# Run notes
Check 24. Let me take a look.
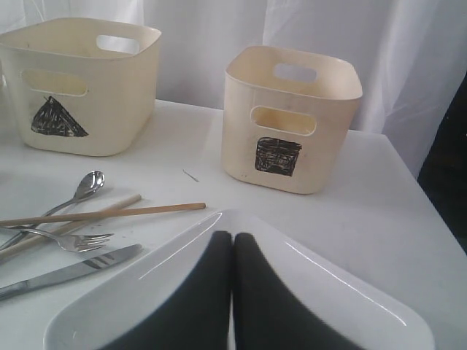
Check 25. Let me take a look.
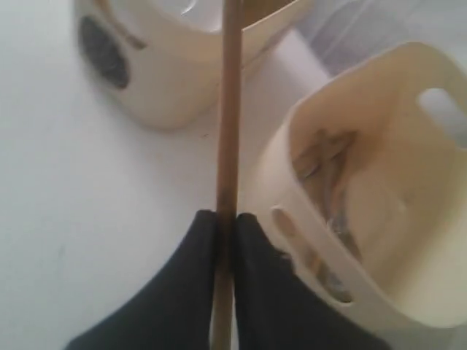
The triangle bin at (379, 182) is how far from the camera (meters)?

around 0.443 meters

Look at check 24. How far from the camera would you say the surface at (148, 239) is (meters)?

around 0.386 meters

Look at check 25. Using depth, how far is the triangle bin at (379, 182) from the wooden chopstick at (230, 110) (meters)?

around 0.377 meters

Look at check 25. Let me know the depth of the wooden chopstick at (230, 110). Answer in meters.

around 0.115 meters

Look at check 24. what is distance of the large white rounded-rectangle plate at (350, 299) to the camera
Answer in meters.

around 0.326 meters

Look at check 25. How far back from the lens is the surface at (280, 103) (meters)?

around 0.474 meters

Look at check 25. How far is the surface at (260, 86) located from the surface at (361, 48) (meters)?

around 0.181 meters

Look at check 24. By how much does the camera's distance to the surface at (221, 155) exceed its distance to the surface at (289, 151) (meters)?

around 0.067 meters

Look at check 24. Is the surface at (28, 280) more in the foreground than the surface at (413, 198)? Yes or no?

yes

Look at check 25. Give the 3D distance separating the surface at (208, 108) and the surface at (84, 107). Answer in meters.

around 0.131 meters

